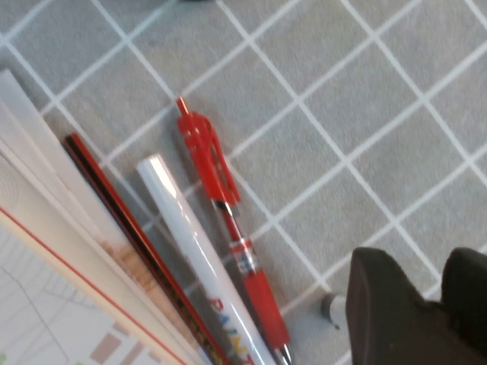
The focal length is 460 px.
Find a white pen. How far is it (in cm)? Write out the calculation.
Position in the image: (190, 228)
Edge pixels: (193, 270), (218, 257)
Size in pixels = sqrt((218 - 193)^2 + (270 - 257)^2) = 28 px
True size: about 1.4 cm
Distance from the camera = focal length * true size / size in pixels = 460 * 1.4 / 28 = 23.0 cm
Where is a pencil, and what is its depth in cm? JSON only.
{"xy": [115, 201], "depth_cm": 23.3}
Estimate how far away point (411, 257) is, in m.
0.234
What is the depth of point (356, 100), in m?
0.231
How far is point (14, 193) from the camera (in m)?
0.214
